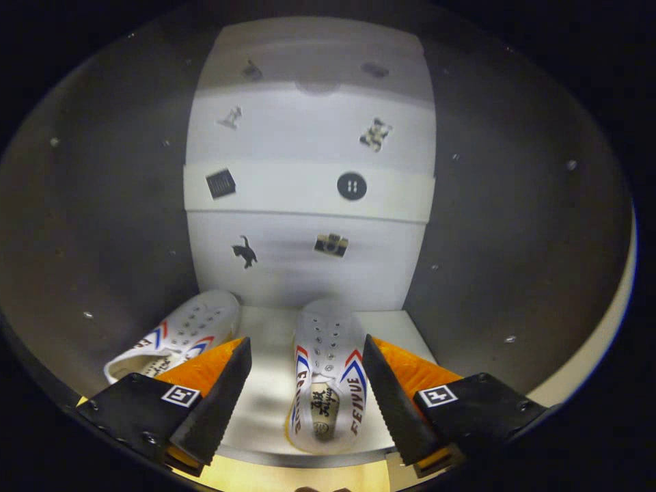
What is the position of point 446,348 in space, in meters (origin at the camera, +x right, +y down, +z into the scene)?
(0.168, 0.161, 0.241)

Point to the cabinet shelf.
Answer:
(269,362)

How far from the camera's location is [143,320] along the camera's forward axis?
19.5 cm

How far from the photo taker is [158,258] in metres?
0.244

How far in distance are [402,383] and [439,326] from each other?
0.767ft

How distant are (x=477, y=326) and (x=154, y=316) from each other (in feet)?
1.368

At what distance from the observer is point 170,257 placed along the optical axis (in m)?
0.277

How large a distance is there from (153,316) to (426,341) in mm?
414

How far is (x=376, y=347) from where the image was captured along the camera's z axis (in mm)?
128

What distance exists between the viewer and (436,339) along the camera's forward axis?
27.0 centimetres

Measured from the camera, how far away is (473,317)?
205 millimetres

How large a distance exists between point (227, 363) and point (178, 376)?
1.32 inches

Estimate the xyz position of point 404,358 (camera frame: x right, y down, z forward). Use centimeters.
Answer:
(4.8, 7.8, 11.2)

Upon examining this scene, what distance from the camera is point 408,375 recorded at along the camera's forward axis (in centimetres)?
9.2

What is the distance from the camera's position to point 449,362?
0.222m
